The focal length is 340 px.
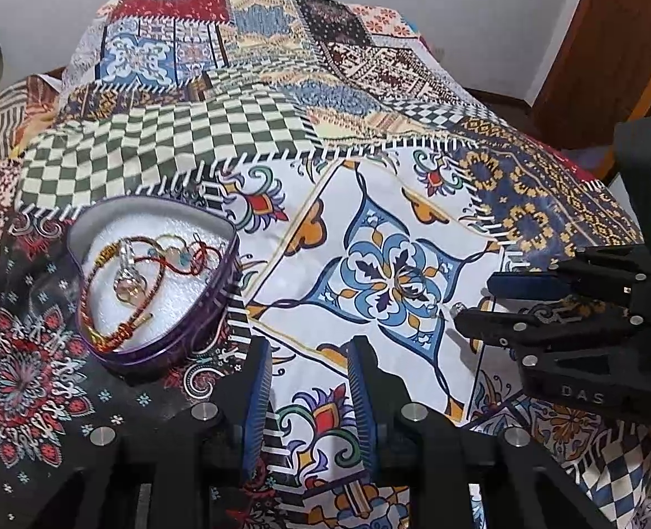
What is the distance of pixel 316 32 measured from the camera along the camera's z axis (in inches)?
21.95

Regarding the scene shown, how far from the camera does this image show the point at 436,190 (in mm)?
251

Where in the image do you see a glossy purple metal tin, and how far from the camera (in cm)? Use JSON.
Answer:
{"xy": [176, 337], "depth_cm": 14.5}

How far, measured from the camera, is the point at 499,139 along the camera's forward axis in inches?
11.85

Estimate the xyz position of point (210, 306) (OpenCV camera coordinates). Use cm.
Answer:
(-5.8, 2.1, 16.6)

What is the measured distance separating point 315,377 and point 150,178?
176mm

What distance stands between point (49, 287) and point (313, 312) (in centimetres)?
16.9

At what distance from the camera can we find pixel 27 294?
15.1cm

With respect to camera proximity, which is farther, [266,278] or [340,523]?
[266,278]

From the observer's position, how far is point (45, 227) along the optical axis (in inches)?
6.91

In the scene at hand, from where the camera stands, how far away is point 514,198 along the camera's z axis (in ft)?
0.819

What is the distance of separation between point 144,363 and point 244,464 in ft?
0.317

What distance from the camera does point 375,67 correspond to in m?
0.559

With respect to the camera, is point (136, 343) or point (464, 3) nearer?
point (136, 343)

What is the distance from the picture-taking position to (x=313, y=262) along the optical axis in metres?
0.213

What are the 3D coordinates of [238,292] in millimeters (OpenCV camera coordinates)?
(-51, 16, 194)

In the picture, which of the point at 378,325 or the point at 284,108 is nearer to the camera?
the point at 378,325

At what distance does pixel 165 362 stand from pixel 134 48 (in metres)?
0.513
